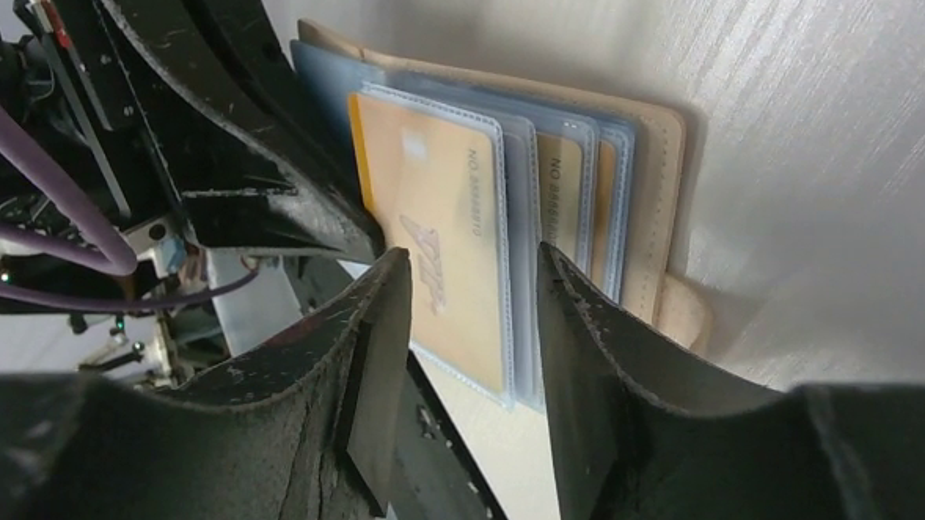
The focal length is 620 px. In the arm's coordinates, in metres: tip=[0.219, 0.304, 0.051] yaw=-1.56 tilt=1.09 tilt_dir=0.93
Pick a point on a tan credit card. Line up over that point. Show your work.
Tan credit card: at (424, 165)
Going straight down, the gripper lands at: (507, 252)
Offset right in the image ~ -0.024 m
Offset up in the image ~ 0.017 m
Image right, in the arm's axes = (cos(yaw), sin(yaw)) = (cos(-1.56), sin(-1.56)) = (0.011, -1.000)
Image up, in the arm's axes = (-sin(yaw), cos(yaw)) = (1.000, 0.011)
Move = offset right * image right + offset up * image up = -0.024 * (0.011, -1.000) + 0.017 * (1.000, 0.011) = (0.017, 0.024) m
New position = tip + move = (0.219, 0.304) + (0.017, 0.024) = (0.236, 0.328) m
Length of the move = sqrt(0.017**2 + 0.024**2) = 0.029 m
Lined up already (within 0.02 m)? 0.029 >= 0.02, so no
